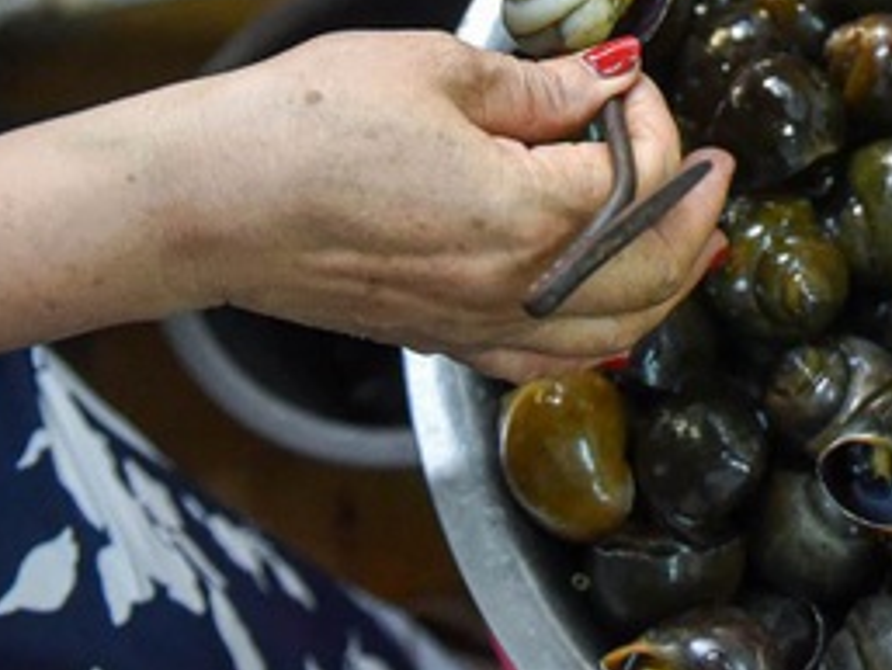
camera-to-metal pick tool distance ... 63.7 cm
